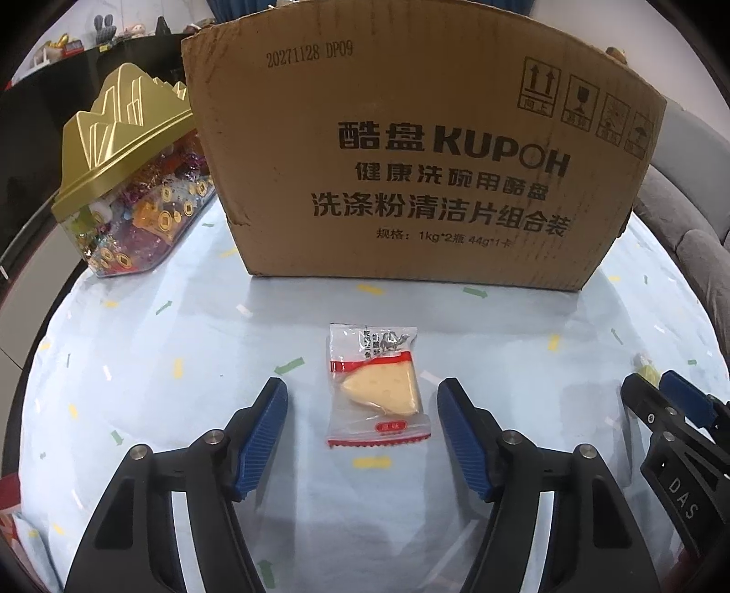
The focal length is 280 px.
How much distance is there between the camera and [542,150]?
8.8 centimetres

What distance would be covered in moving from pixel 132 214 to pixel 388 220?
20.1cm

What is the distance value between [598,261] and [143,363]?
0.978 ft

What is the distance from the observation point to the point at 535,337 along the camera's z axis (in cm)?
13.9

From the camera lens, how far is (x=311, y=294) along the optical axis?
0.165 metres

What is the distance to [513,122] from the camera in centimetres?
8.2

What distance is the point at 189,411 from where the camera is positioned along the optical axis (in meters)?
0.118

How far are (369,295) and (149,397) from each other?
145 mm

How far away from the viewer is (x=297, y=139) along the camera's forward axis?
0.100m

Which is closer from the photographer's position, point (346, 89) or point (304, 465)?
point (346, 89)

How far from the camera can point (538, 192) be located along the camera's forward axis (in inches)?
4.16

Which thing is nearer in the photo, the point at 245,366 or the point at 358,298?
the point at 245,366

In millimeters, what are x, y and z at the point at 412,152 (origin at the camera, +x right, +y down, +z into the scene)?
(21, -65, 102)

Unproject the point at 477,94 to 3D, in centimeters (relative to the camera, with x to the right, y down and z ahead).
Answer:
(4.4, -8.2, 7.6)

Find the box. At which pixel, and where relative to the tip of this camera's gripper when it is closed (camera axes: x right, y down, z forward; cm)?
(424, 151), offset (2.6, -10.0, -3.0)

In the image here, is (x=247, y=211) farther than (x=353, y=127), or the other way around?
(x=247, y=211)

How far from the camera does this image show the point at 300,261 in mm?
159

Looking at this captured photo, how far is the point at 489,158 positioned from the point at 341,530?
165mm
